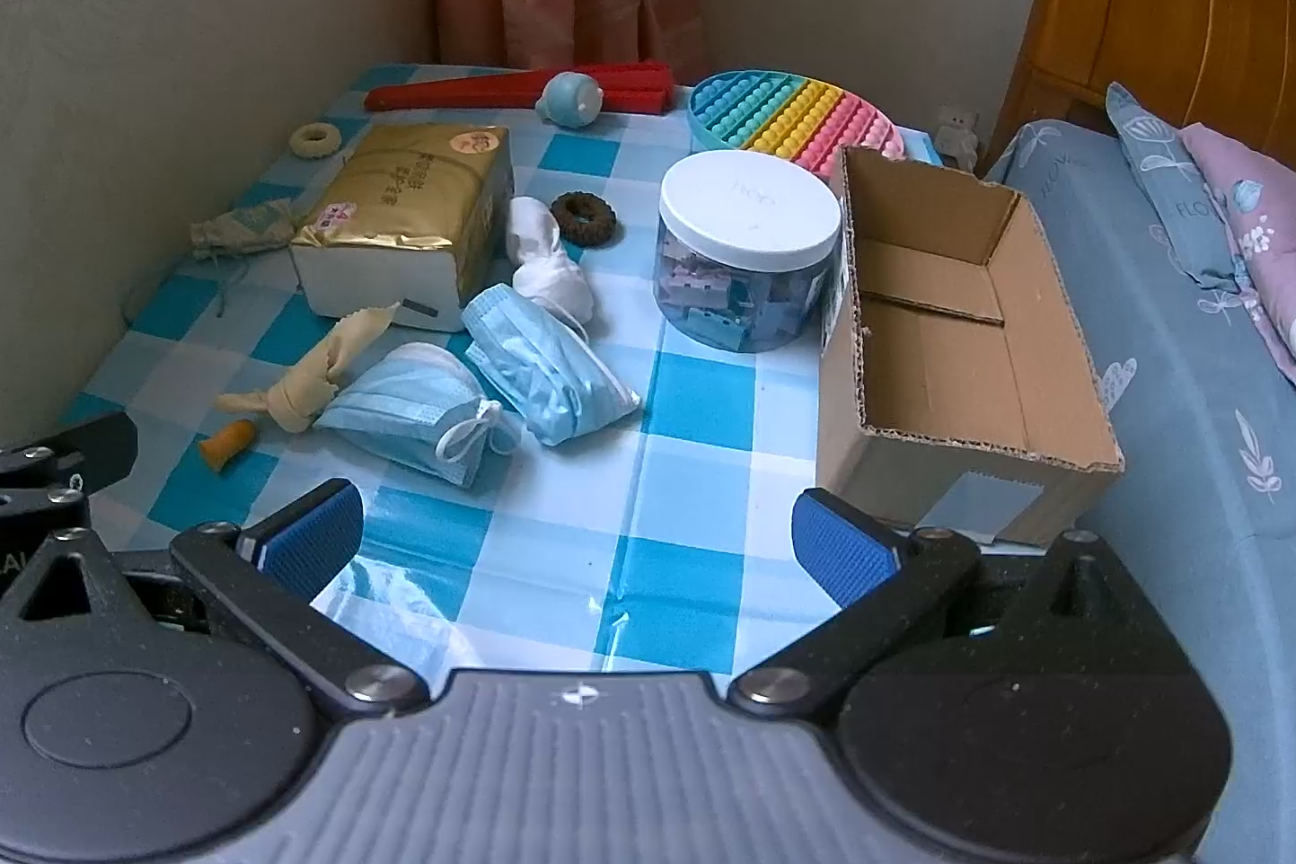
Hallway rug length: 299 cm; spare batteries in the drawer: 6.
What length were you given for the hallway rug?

The hallway rug is 299 cm long.

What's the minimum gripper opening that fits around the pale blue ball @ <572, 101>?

Roughly 47 mm.

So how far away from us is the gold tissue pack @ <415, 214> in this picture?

Roughly 334 mm.

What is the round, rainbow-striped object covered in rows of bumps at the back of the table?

It is a pop-it bubble fidget toy.

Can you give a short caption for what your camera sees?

A gripper faces a table with a checked cloth, cluttered with assorted household items beside a bed.

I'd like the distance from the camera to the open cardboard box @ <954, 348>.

Roughly 350 mm.

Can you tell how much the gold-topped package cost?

No, I can't tell its price.

